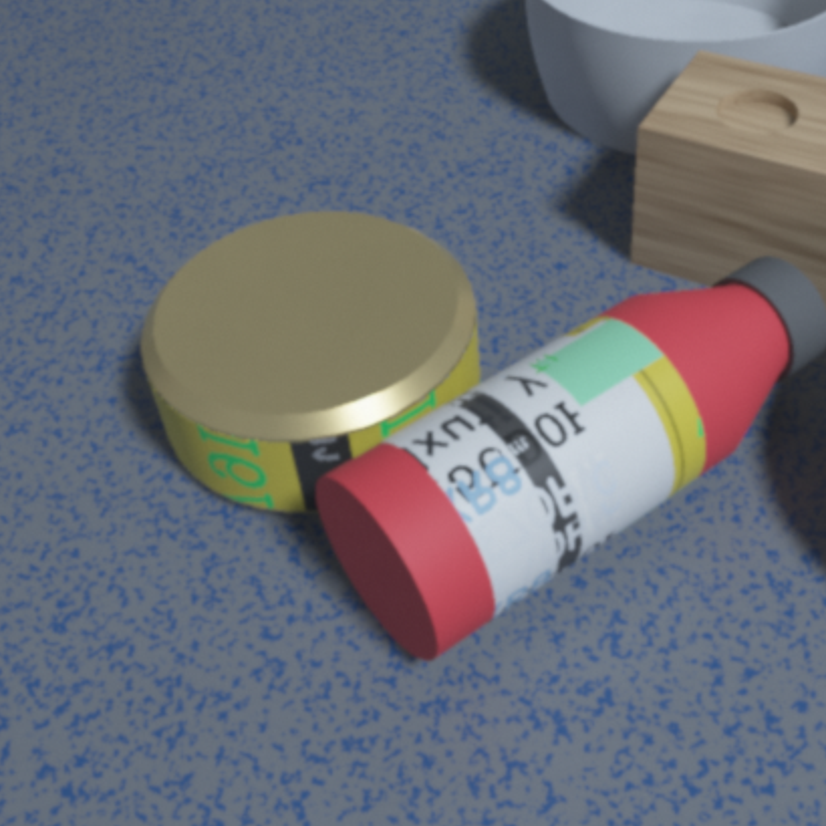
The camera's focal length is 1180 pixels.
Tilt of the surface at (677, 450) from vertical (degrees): 18°
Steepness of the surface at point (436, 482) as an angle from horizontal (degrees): 13°
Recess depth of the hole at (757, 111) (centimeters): 0.4 cm
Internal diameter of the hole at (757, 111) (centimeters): 2.2 cm
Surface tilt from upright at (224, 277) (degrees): 90°
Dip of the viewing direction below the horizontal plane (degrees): 46°
